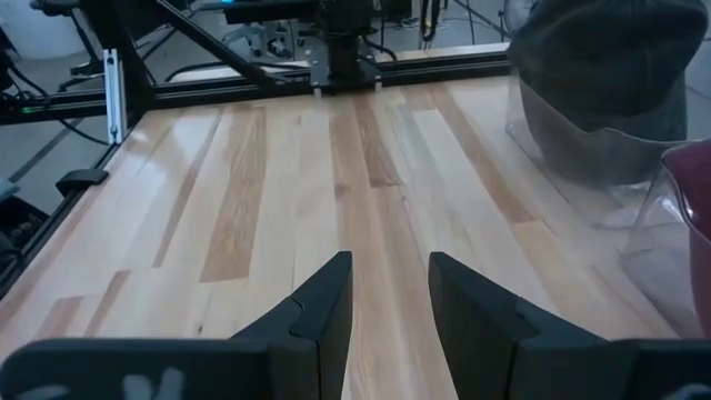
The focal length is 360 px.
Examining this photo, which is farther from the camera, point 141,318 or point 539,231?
point 539,231

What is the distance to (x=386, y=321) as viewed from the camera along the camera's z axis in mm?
294

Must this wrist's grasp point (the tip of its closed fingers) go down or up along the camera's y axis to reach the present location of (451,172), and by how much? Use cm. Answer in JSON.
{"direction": "up", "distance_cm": 5.4}

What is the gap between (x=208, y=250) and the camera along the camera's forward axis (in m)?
0.367

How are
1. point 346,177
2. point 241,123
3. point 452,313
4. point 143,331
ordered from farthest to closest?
point 241,123
point 346,177
point 143,331
point 452,313

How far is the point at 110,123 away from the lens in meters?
0.555

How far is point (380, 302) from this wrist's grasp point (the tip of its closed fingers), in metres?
0.211

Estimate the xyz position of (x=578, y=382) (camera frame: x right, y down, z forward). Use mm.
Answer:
(28, 23, 45)

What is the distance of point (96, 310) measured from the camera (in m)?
0.318

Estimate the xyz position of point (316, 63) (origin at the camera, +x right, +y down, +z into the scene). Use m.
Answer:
(-0.074, -0.254, 0.664)

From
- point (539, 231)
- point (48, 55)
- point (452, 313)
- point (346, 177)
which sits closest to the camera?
point (452, 313)

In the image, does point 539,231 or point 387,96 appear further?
point 387,96

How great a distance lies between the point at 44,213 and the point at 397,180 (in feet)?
1.506

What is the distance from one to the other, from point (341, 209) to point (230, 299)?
0.149m

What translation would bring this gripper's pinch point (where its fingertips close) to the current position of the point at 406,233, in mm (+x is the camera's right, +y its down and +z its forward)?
(40, 14, 260)

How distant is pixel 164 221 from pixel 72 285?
102 mm

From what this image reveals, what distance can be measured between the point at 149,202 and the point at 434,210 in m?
0.337

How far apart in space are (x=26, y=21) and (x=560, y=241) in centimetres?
449.2

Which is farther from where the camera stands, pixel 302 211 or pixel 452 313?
pixel 302 211

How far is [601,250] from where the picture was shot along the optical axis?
33.7cm

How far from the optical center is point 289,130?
54.8 cm

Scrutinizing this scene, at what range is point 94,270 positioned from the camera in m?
0.355

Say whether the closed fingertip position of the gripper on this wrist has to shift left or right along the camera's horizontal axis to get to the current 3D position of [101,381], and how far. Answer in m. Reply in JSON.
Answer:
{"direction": "left", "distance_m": 0.037}

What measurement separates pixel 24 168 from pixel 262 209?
2.419 m

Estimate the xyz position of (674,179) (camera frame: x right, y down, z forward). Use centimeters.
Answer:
(21.6, -1.5, 24.2)

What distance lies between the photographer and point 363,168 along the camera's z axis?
1.517ft

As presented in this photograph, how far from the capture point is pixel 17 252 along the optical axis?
0.375 metres
